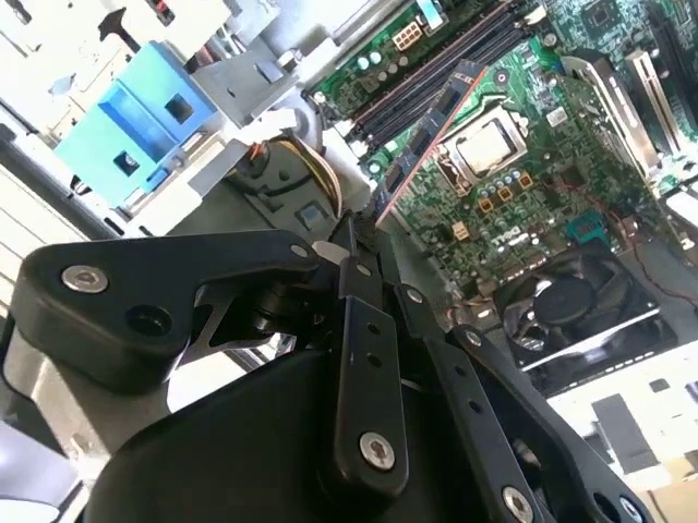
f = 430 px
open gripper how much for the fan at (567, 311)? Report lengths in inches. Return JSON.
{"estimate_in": 3.5}

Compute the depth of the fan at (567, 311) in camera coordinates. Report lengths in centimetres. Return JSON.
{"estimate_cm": 29.7}

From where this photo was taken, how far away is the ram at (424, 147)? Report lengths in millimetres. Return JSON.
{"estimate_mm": 164}

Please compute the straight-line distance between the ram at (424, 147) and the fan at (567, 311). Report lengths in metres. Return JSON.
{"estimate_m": 0.197}

